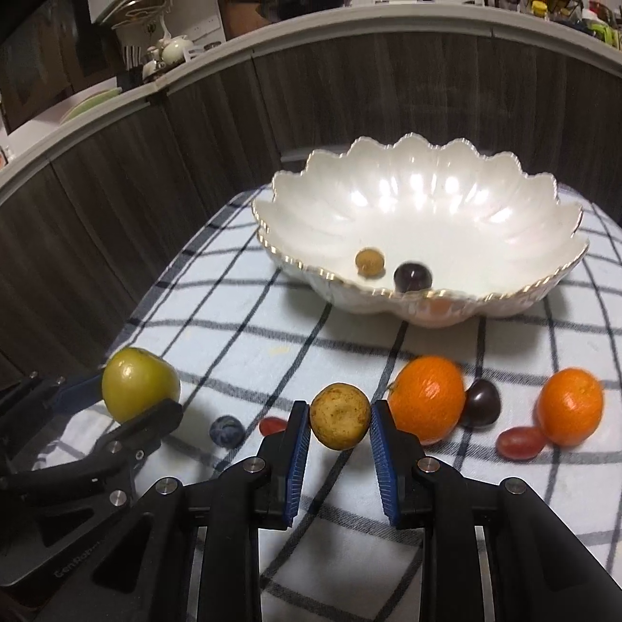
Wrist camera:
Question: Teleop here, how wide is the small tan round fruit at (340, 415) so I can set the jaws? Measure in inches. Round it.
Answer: Something like 1 inch.

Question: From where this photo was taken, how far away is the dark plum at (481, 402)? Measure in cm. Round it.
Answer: About 14 centimeters from the camera.

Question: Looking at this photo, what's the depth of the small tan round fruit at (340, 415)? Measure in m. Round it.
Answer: Approximately 0.11 meters.

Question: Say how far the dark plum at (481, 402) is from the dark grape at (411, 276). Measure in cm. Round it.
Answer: Straight line: 10 centimeters.

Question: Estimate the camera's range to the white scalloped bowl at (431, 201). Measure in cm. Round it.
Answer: It's about 30 centimeters away.

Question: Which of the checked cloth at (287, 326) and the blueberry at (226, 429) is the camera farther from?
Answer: The checked cloth is farther.

